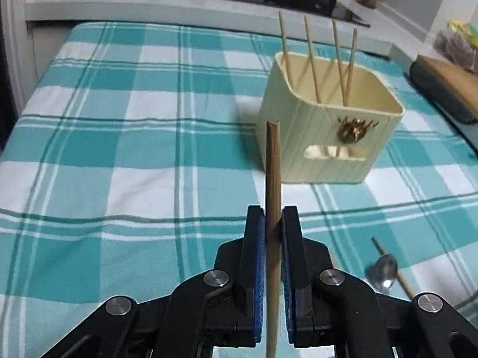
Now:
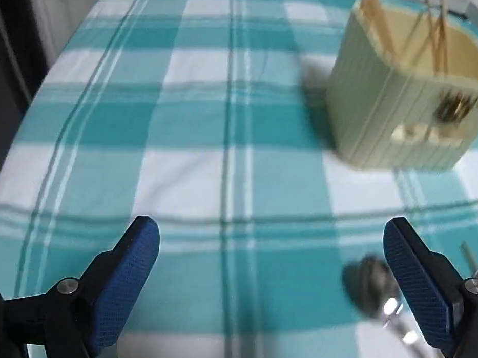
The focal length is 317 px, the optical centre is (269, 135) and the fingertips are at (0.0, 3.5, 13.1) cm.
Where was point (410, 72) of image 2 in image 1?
[315, 103]
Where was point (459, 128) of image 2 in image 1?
[361, 147]
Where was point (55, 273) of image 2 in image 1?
[44, 262]
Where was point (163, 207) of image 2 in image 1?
[130, 210]
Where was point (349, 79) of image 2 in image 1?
[271, 111]
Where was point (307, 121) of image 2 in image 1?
[240, 146]
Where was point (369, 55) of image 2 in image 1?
[285, 91]
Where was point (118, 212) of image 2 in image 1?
[95, 215]
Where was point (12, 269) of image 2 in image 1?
[6, 259]
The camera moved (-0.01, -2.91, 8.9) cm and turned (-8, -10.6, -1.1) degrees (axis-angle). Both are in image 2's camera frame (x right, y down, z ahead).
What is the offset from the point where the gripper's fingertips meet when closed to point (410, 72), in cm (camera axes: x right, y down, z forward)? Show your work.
In image 1: (315, 103)
Lens distortion: too large to triangulate
Depth by eye ≈ 22.2 cm
Right of the camera ≈ 10.8 cm
Down from the camera ≈ -4.8 cm
Offset = (right, down, depth) - fingertips = (10.8, -4.8, 22.2) - (0.0, 3.5, 13.1) = (10.8, -8.3, 9.1) cm
Would closing now pinch that exact spot? no
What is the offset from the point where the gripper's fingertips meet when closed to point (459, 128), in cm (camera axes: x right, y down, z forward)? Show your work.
In image 1: (361, 147)
Lens distortion: too large to triangulate
Depth by eye ≈ 27.0 cm
Right of the camera ≈ 18.6 cm
Down from the camera ≈ -0.7 cm
Offset = (right, down, depth) - fingertips = (18.6, -0.7, 27.0) - (0.0, 3.5, 13.1) = (18.6, -4.2, 13.9) cm
Would closing now pinch that exact spot? no
